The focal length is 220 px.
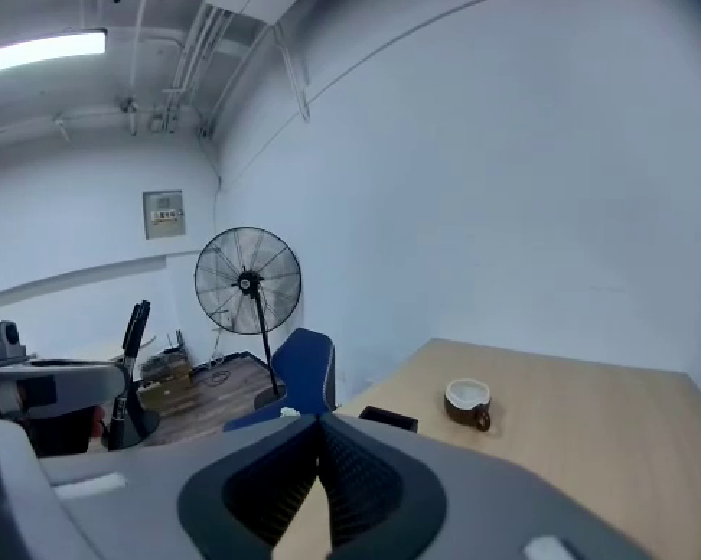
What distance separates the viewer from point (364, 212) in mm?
1093

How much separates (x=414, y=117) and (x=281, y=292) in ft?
4.226

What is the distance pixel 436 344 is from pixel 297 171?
1315 mm

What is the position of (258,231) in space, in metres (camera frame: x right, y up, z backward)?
(-0.620, 0.346, -1.414)

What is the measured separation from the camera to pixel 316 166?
4.148ft

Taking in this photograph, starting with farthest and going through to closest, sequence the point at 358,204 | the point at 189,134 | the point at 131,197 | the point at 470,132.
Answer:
the point at 189,134 > the point at 131,197 > the point at 358,204 > the point at 470,132

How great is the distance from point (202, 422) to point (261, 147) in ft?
7.814

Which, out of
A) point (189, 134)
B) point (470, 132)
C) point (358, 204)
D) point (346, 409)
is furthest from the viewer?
point (189, 134)

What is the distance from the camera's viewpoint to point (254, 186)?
177.1 cm

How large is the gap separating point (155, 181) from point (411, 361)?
122.31 inches

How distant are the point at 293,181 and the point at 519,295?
1.416m

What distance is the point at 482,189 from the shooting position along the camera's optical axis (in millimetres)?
732

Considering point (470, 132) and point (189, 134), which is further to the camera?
point (189, 134)

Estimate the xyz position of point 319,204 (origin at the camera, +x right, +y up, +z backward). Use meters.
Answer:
(-0.179, 0.459, -1.288)

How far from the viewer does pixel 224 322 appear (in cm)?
149.4

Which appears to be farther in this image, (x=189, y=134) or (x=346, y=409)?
(x=189, y=134)

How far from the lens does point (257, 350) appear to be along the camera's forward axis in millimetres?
2281

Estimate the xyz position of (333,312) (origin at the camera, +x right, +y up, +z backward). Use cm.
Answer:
(-10.1, -20.0, -133.0)

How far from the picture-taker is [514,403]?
1.397ft

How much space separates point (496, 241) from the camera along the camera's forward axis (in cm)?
72.5

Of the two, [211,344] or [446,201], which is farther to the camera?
[211,344]

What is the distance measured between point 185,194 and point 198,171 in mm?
352

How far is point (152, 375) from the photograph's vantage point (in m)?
1.637
